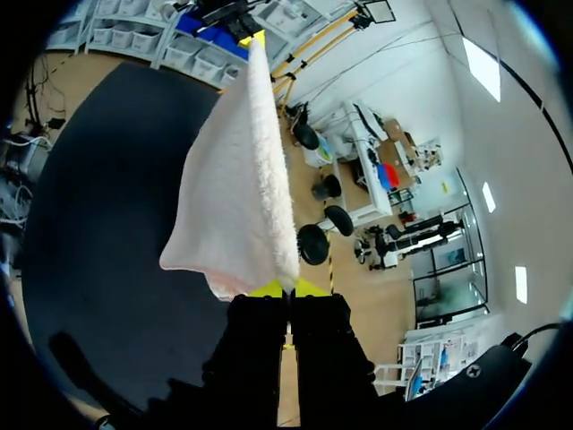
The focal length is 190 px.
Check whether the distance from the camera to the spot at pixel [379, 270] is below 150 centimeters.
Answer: No.
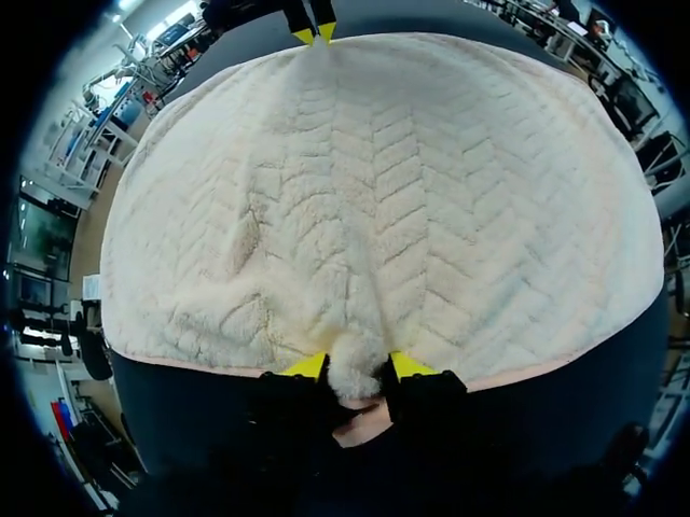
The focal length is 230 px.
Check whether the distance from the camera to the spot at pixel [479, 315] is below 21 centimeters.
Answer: Yes.
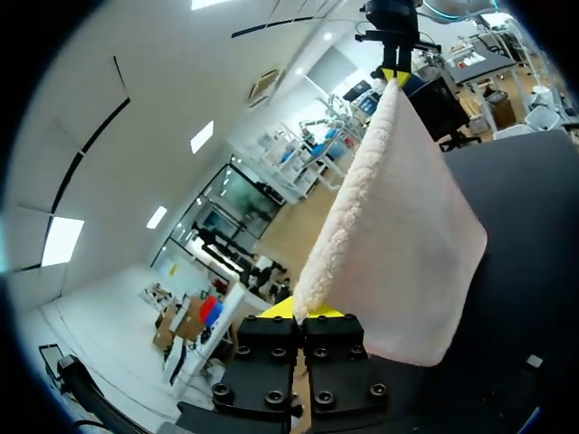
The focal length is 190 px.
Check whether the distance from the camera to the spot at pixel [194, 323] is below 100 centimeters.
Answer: No.
